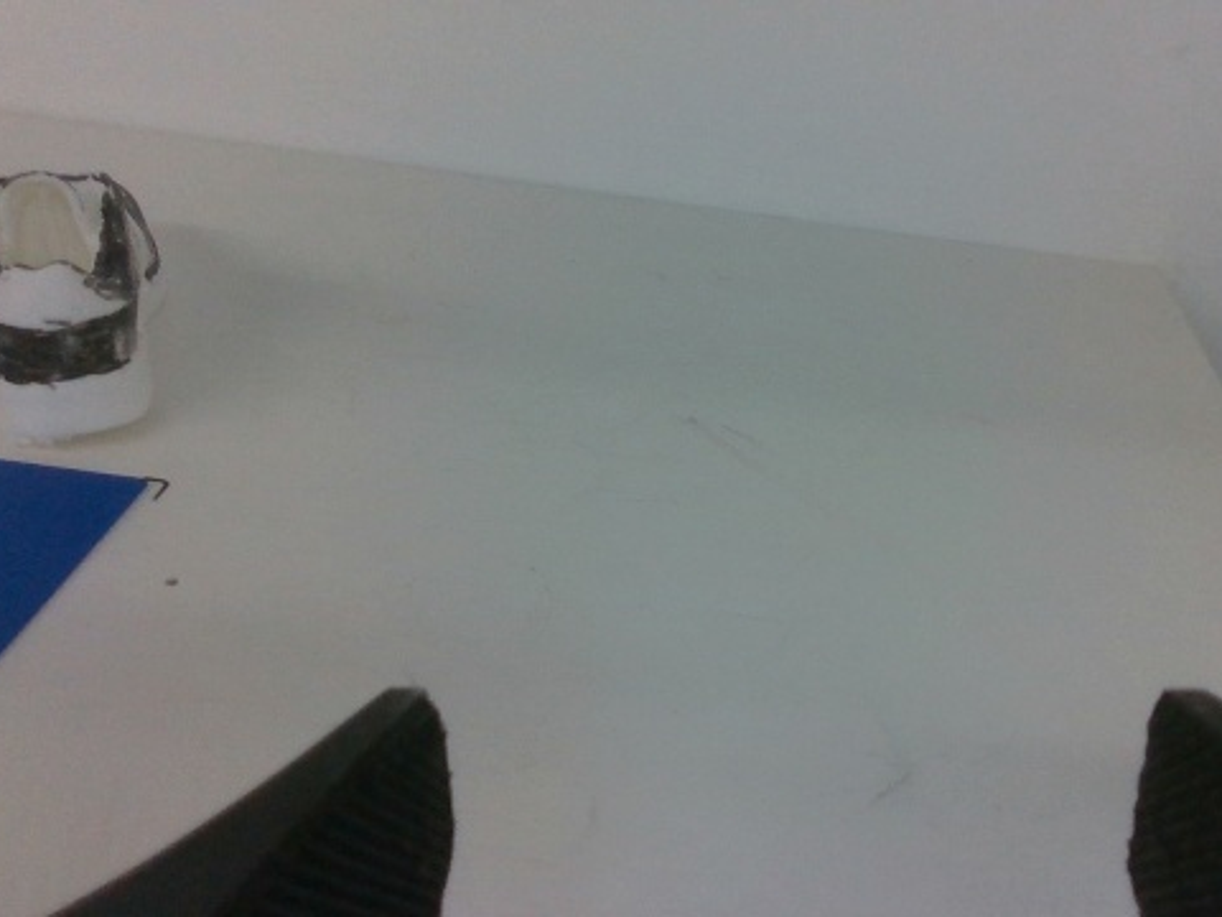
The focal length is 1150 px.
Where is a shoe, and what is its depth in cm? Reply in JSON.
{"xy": [59, 276], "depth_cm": 36.3}
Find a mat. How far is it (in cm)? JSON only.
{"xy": [1, 561], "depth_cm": 33.4}
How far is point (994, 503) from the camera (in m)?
0.424
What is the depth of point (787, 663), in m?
0.340
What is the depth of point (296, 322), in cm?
46.9
